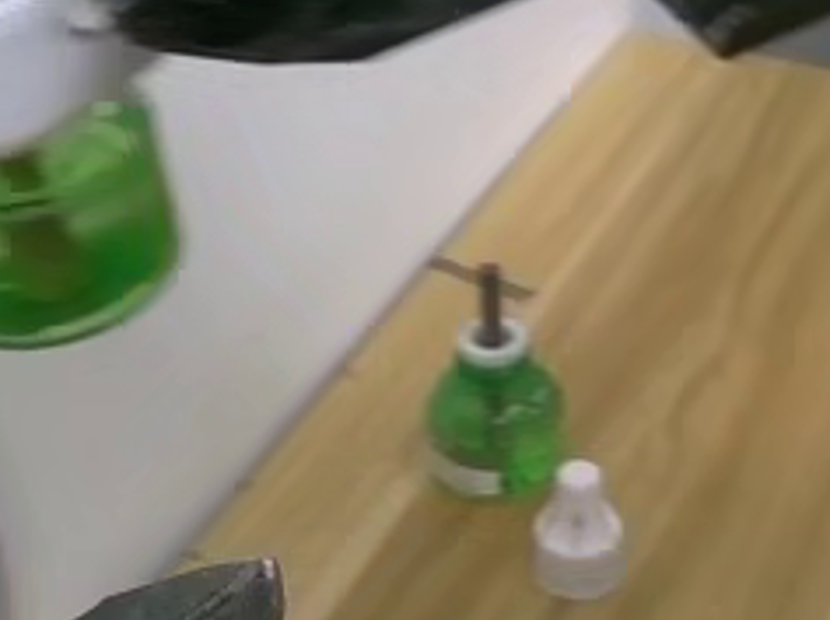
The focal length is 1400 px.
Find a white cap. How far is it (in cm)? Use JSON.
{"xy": [579, 534], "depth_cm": 41.2}
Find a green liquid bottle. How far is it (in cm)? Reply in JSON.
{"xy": [22, 211], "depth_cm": 20.0}
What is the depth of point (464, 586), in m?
0.425
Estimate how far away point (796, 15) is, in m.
0.194
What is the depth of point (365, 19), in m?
0.170
